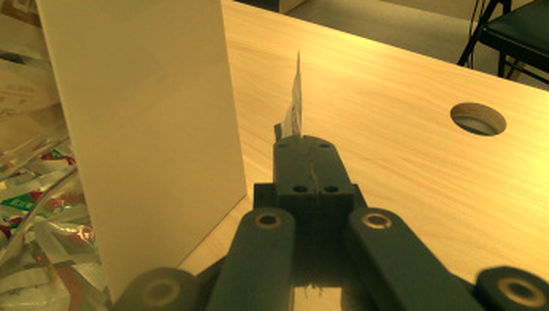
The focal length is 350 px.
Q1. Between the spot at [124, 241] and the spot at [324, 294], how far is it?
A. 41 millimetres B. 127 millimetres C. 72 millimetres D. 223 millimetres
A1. B. 127 millimetres

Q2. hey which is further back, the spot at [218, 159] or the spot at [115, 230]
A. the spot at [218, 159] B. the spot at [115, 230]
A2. A. the spot at [218, 159]

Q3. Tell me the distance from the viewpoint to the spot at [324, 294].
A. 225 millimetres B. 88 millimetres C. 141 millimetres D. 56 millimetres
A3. A. 225 millimetres

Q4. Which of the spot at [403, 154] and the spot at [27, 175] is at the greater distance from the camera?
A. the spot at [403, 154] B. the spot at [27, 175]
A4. A. the spot at [403, 154]

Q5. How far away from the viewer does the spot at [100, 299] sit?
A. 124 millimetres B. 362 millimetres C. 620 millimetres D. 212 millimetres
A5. D. 212 millimetres

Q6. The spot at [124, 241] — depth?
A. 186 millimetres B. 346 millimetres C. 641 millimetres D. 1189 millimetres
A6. A. 186 millimetres

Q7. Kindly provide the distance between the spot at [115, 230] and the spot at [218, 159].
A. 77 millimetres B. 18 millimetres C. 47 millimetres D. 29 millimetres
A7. A. 77 millimetres

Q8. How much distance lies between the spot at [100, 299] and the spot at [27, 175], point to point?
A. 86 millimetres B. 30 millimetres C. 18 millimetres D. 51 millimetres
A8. A. 86 millimetres

